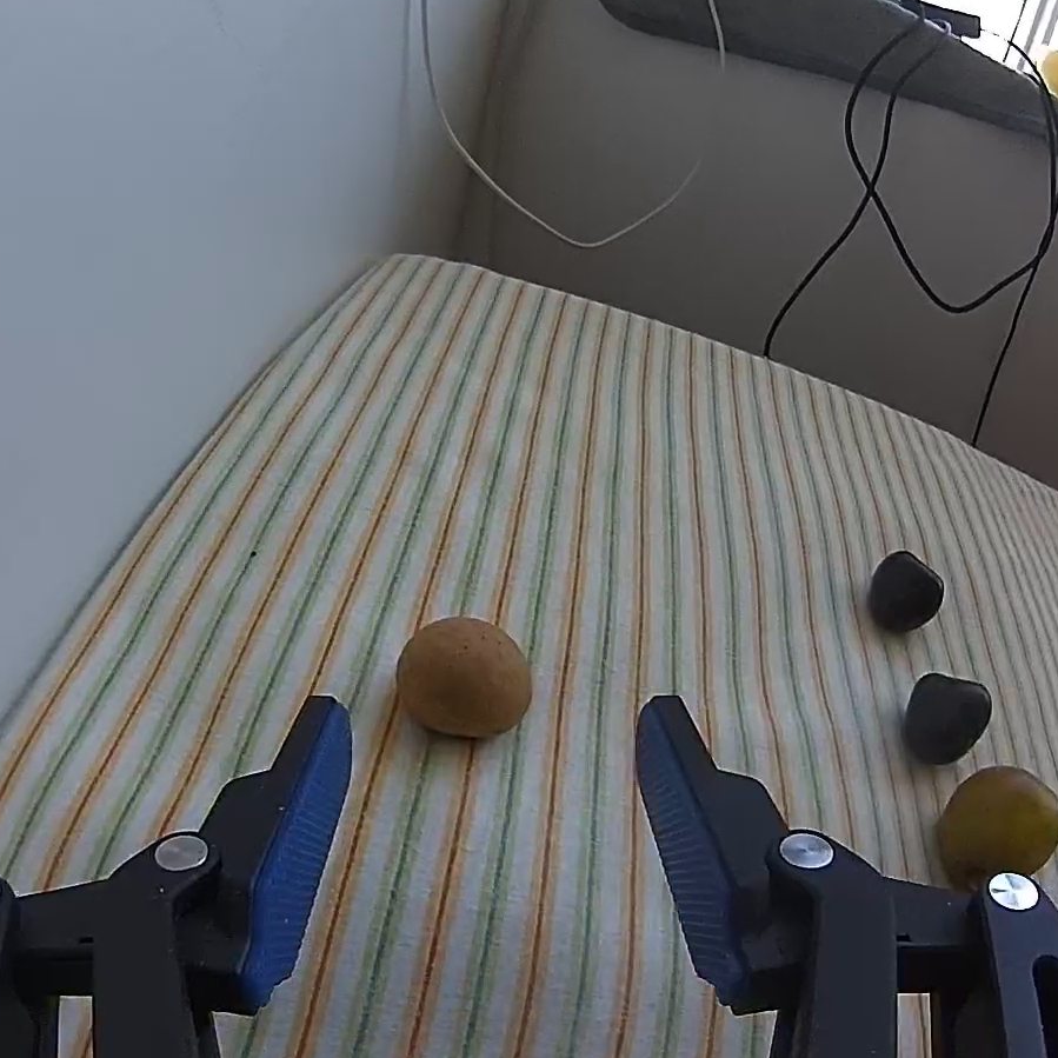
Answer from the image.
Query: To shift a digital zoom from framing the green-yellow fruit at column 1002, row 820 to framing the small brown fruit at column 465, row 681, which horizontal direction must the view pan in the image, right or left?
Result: left
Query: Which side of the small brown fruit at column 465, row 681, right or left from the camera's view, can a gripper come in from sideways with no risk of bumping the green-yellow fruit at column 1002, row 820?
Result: left
